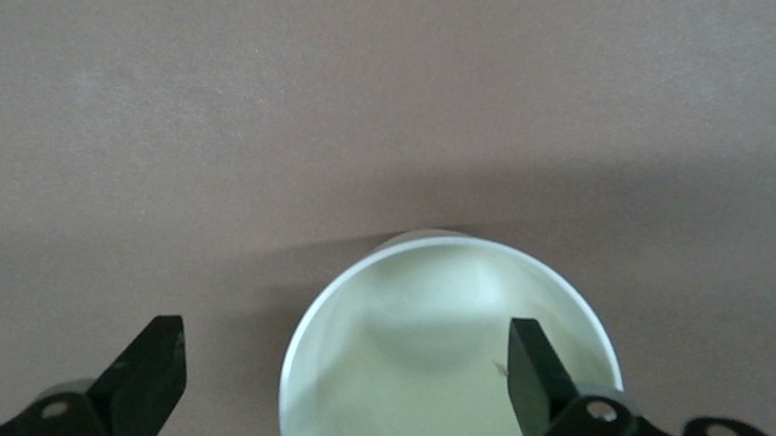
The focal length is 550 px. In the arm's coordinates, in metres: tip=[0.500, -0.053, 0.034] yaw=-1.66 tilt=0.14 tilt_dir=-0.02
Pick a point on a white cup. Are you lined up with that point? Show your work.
White cup: pixel (394, 387)
Spot straight below the gripper: (352, 325)
Error right in the image ≈ 0.014 m
Error up in the image ≈ -0.022 m
Image right, in the arm's axes = (cos(yaw), sin(yaw)) = (cos(-1.66), sin(-1.66)) = (-0.089, -0.996)
Image up, in the arm's axes = (-sin(yaw), cos(yaw)) = (0.996, -0.089)
Move = error right × image right + error up × image up = 0.014 × (-0.089, -0.996) + (-0.022) × (0.996, -0.089) = (-0.023, -0.012) m
Goal = tip + move = (0.500, -0.053) + (-0.023, -0.012) = (0.477, -0.065) m
Length of the move = √((-0.023)² + (-0.012)²) = 0.026 m
Lined up (within 0.02 m)? 0.026 ≥ 0.02, so no
